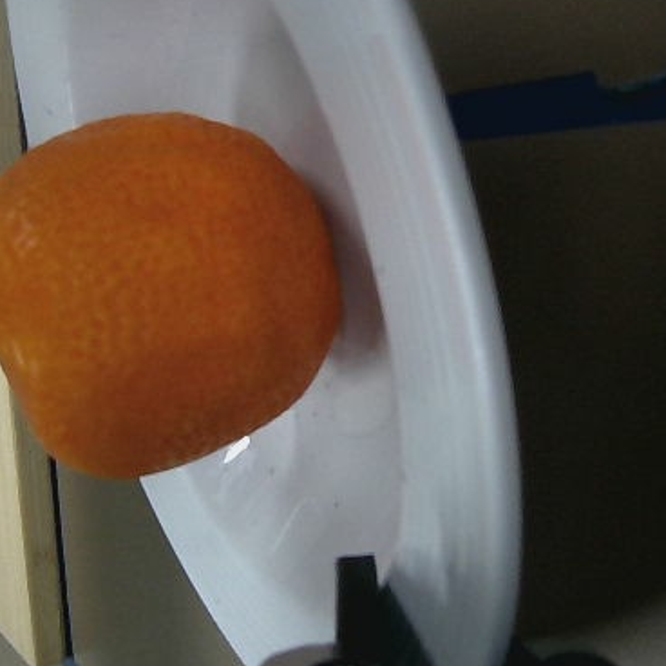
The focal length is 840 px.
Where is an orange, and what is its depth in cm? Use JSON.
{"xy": [151, 297], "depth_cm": 15.2}
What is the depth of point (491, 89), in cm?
16.6
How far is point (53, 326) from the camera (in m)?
0.15
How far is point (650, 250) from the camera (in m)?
0.14
